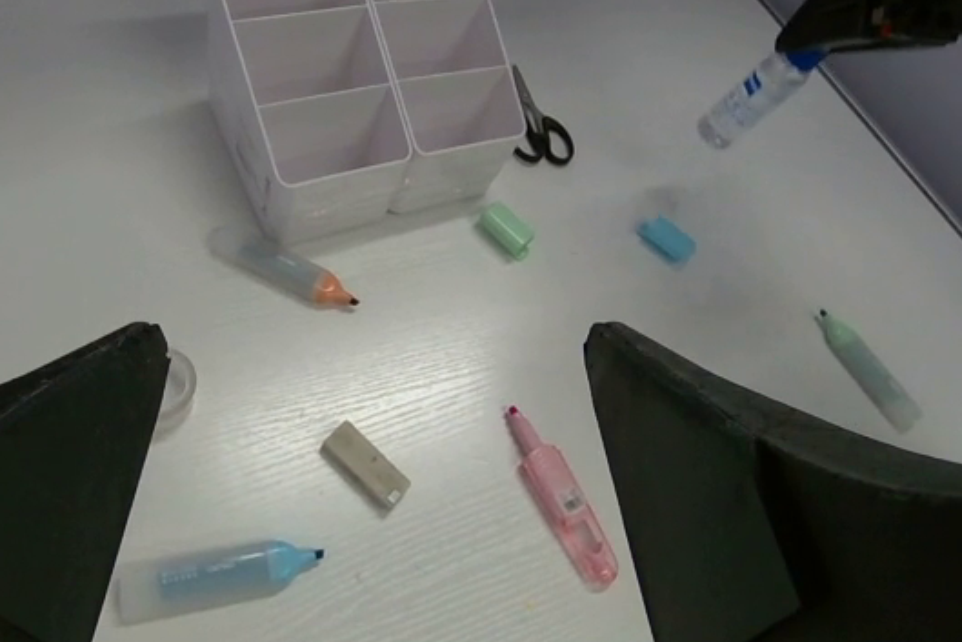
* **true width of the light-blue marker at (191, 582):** 2.6 cm.
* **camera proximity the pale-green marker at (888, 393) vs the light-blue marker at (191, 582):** The light-blue marker.
